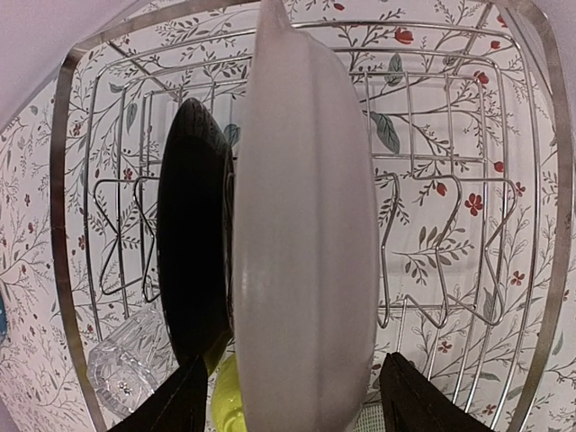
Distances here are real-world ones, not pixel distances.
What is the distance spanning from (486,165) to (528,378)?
21.5cm

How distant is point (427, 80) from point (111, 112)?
309 millimetres

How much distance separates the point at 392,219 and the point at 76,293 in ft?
1.19

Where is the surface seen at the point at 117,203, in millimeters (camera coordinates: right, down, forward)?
(-177, -11, 282)

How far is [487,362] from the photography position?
8.54 inches

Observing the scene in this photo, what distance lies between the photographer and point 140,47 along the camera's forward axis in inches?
10.49

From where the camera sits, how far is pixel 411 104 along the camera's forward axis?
0.22 m

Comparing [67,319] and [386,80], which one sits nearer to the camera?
[67,319]

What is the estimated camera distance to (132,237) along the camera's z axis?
280mm

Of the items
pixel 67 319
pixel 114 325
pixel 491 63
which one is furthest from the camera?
pixel 114 325

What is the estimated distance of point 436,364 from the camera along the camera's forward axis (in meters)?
0.23

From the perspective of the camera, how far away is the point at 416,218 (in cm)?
22.5

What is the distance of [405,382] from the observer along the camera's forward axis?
0.07 meters

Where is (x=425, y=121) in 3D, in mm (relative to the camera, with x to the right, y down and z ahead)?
(107, -73, 218)

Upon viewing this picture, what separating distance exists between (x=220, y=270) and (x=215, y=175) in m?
0.04

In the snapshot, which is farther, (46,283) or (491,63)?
(46,283)

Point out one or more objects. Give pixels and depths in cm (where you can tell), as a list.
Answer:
- dark plate [193, 234]: 10.7 cm
- clear glass [121, 373]
- lime bowl [229, 405]: 19.1 cm

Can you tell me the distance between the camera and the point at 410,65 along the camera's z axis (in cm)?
21.6
